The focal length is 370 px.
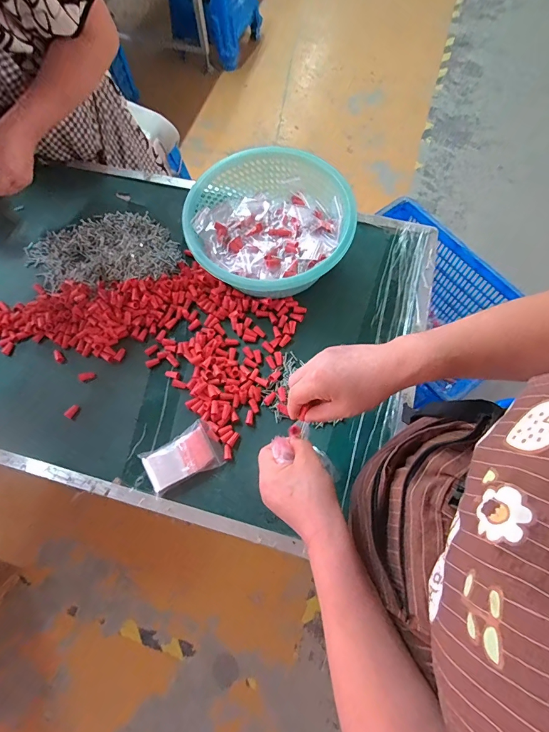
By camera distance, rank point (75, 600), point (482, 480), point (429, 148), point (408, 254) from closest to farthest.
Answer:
point (482, 480), point (408, 254), point (75, 600), point (429, 148)

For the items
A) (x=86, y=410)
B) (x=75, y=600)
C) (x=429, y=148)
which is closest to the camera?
(x=86, y=410)

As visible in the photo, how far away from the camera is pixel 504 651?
0.564 feet

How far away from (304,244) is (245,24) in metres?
2.169

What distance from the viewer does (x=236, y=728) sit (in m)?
1.044

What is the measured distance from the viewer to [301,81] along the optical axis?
1993mm

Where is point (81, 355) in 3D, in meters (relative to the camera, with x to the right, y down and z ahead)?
(-0.331, -0.019, 0.628)

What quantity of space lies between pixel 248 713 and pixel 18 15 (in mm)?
1626

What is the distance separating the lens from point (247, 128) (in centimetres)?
196.0

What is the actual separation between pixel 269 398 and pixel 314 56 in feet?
7.633

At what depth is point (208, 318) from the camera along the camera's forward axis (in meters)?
0.634

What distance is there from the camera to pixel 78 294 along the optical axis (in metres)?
0.640

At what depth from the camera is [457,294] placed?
4.319 feet

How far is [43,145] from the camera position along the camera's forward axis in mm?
739

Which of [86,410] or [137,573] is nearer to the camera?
[86,410]

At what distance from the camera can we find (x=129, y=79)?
1901 millimetres

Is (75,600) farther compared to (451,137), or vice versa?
(451,137)

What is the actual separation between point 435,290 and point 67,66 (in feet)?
4.093

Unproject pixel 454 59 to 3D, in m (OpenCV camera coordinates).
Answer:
(0.992, -1.694, 2.026)

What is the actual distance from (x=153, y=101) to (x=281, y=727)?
2.823m

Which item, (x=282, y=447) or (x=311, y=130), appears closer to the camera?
(x=282, y=447)

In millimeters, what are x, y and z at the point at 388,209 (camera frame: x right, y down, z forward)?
(392, -536, 1258)

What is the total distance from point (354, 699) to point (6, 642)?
4.249ft
